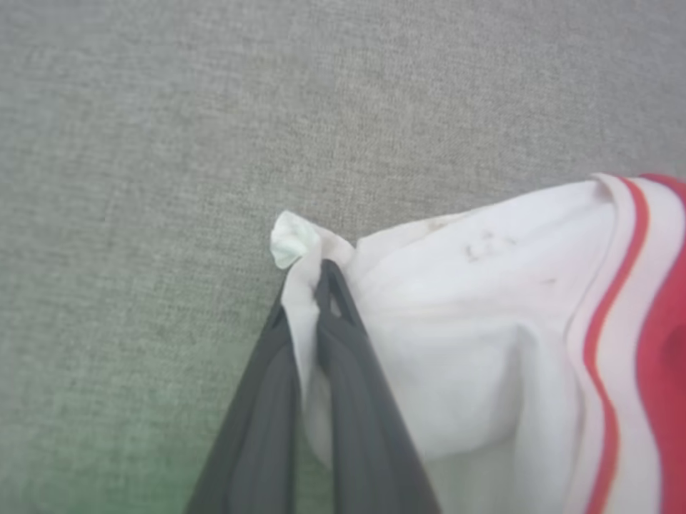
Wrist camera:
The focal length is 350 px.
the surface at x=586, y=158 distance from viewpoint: 13 cm
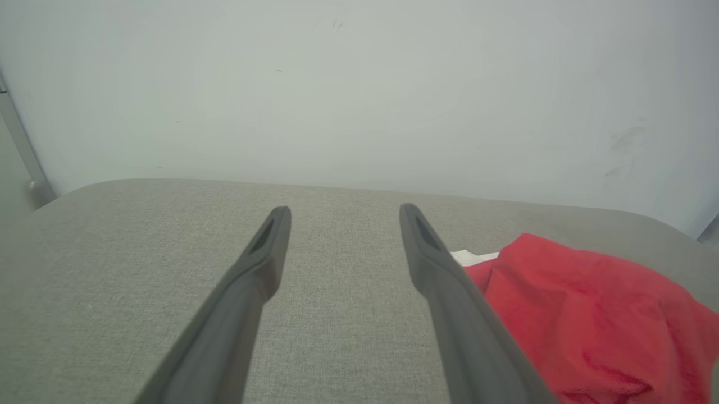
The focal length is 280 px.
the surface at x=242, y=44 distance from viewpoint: 51 cm
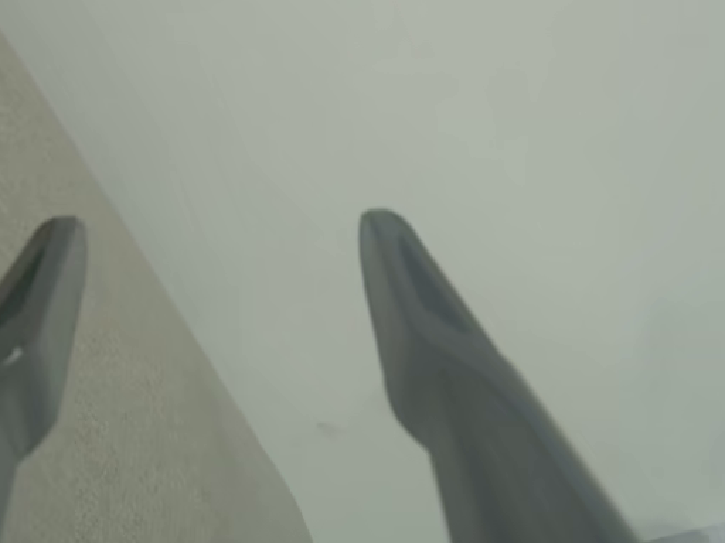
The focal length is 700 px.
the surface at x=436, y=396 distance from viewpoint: 8 cm
